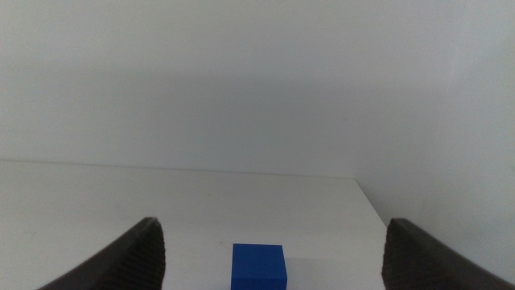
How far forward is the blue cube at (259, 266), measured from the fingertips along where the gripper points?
Roughly 0.179 meters ahead of the tips.
